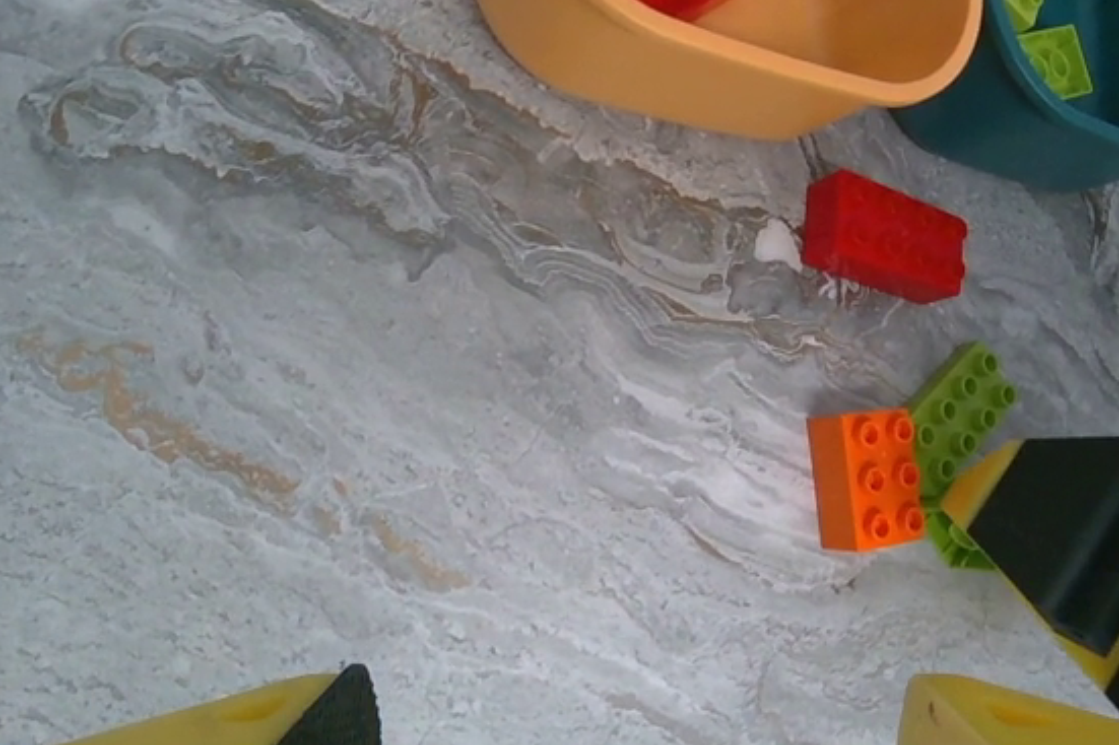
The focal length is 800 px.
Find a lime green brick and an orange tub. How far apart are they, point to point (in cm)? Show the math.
Lime green brick: at (1055, 53), depth ≈ 35.2 cm
Orange tub: at (862, 21), depth ≈ 28.9 cm
Difference across the image ≈ 10.8 cm
Depth difference = 35.2 - 28.9 = 6.3 cm
Straight-line distance = √(difference across the image² + depth difference²) = √(10.8² + 6.3²) = 12.5 cm
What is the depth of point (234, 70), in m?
0.213
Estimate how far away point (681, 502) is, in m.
0.264
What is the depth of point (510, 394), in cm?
24.0
